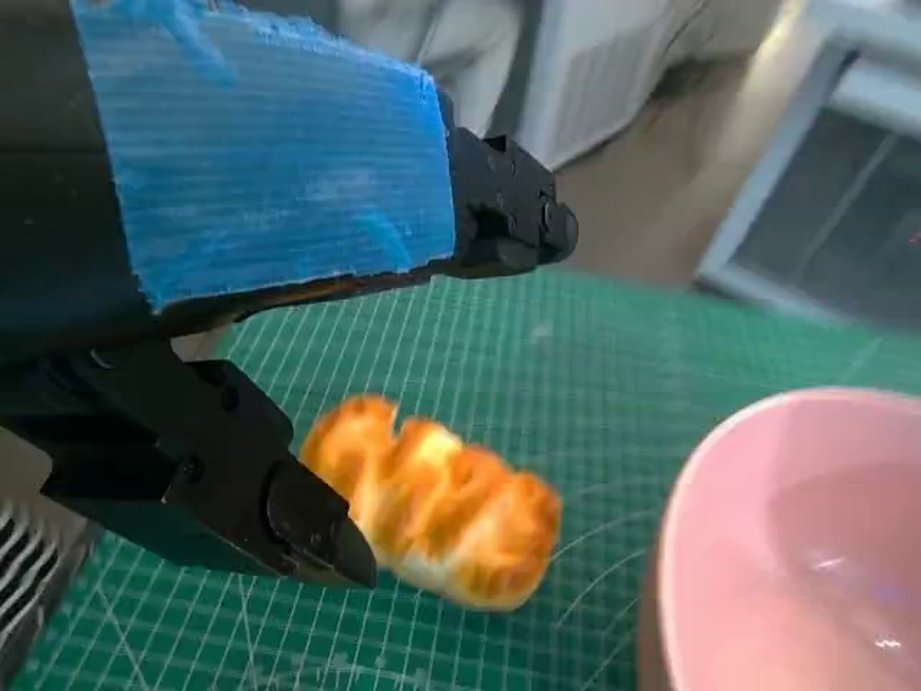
How wide is the long golden bread at (465, 526) where the fingers would close on it (centimetres)? Round it.
6 centimetres.
I'm curious how long the long golden bread at (465, 526) is. In centimetres, please. Round it.
11 centimetres.
